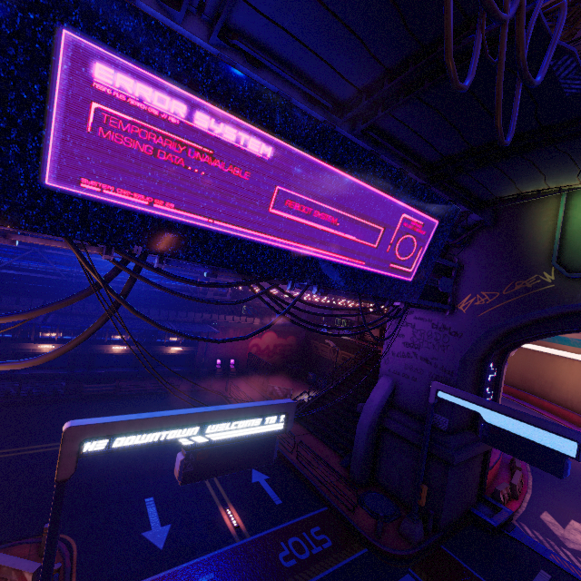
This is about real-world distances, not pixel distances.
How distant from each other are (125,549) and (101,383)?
15268 mm

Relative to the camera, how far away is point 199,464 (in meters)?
6.81

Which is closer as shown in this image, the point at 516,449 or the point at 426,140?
the point at 426,140

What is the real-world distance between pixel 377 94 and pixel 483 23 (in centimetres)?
368

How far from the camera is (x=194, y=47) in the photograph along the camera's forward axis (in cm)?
569

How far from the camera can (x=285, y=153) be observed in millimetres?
7414

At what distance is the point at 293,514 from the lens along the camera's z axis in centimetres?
1398

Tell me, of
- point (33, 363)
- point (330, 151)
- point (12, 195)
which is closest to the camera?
point (12, 195)

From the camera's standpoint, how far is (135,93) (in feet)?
18.1

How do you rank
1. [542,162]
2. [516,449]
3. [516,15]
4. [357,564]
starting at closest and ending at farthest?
1. [516,15]
2. [542,162]
3. [516,449]
4. [357,564]

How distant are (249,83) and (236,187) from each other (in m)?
2.19

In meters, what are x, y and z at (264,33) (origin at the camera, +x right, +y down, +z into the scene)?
(-0.54, -5.36, 6.05)

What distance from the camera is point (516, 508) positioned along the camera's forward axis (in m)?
16.9

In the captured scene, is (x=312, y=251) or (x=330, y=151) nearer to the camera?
(x=330, y=151)

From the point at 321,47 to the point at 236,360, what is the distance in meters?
30.1

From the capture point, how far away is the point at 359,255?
10109mm

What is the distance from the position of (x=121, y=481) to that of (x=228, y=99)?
17232mm

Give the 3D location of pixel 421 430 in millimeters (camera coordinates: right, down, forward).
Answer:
(6996, 7480, 15492)

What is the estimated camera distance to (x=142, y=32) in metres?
5.24

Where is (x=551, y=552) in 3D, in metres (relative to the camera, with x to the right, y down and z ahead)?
(12.65, 12.69, 14.08)

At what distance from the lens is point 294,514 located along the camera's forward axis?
45.9 ft

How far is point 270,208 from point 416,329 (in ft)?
41.9

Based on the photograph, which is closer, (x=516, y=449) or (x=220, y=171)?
(x=220, y=171)
